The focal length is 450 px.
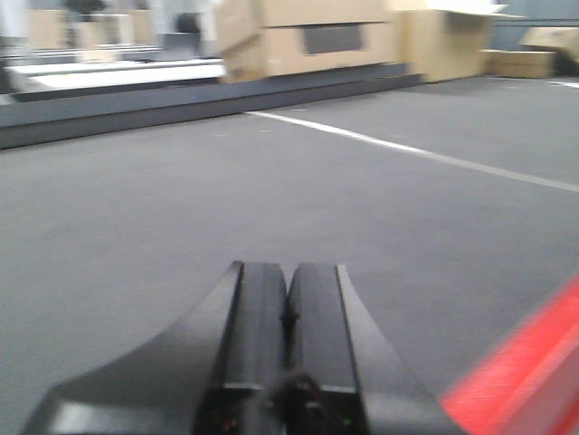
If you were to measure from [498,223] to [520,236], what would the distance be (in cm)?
3.7

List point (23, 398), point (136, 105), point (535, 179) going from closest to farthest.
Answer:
point (23, 398)
point (535, 179)
point (136, 105)

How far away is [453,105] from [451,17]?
19.74 inches

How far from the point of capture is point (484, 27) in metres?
1.605

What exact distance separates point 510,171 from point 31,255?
0.660 metres

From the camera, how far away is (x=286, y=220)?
54.7 cm

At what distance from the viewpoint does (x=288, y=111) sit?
1147mm

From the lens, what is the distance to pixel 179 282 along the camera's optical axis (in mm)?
423

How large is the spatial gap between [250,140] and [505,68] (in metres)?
1.224

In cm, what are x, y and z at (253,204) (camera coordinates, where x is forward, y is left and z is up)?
(59.7, 3.4, -0.9)

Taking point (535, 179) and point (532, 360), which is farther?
point (535, 179)

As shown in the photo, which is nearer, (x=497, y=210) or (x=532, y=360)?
(x=532, y=360)

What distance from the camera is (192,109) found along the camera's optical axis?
1070 millimetres

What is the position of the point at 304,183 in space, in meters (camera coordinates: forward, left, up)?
(0.668, -0.038, 0.021)

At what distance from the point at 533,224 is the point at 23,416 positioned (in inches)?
20.64

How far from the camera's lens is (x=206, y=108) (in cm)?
108.5

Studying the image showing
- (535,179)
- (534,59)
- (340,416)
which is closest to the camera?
(340,416)

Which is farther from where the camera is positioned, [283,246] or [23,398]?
[283,246]

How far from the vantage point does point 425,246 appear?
475 millimetres

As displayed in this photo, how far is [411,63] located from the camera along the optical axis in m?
1.472

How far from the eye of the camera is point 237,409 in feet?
0.254

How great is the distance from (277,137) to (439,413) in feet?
2.850

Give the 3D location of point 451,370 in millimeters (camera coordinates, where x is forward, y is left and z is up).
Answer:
(302, -116, -115)
